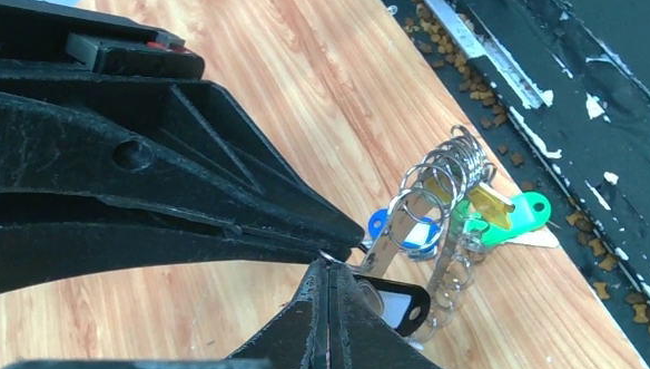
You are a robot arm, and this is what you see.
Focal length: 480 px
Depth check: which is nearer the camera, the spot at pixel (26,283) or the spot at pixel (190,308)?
spot at pixel (26,283)
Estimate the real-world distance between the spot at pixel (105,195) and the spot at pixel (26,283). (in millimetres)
30
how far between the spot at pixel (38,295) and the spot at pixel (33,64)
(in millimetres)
427
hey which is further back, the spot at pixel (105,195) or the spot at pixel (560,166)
spot at pixel (560,166)
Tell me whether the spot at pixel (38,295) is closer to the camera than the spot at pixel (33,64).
No.
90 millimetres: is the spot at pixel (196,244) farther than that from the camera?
Yes.
